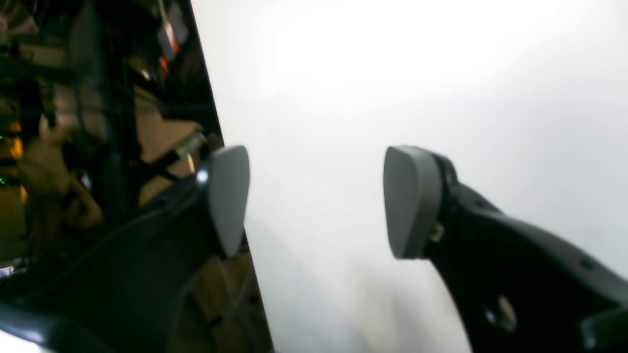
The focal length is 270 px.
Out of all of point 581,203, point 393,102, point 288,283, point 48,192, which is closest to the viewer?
point 581,203

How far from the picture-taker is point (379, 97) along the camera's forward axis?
0.22m

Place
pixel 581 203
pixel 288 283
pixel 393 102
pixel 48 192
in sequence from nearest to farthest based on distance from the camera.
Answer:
pixel 581 203, pixel 393 102, pixel 288 283, pixel 48 192

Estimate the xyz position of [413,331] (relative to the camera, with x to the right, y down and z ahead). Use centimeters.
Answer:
(8.1, 13.0, 22.6)

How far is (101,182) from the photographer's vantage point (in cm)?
42.9

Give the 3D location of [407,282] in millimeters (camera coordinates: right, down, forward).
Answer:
(75, 87, 226)

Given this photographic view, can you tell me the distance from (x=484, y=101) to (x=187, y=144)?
511mm

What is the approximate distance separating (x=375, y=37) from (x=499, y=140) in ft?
0.42

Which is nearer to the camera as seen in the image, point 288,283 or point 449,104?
point 449,104

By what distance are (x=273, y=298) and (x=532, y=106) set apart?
1.060ft

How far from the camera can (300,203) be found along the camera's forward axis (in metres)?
0.29

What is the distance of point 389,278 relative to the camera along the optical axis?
236 millimetres

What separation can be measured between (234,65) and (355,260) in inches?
11.39

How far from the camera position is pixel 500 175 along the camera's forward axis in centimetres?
17.7

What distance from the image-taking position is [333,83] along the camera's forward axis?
25.3cm

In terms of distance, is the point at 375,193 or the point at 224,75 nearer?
the point at 375,193

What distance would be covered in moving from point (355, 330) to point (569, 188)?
212 millimetres

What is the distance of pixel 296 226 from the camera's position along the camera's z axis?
300 mm

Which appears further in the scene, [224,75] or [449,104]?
[224,75]

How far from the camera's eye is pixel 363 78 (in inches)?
9.15

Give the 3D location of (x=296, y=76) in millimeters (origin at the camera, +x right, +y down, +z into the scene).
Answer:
(-25, -110, 284)

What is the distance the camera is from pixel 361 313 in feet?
0.84

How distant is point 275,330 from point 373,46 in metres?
0.34
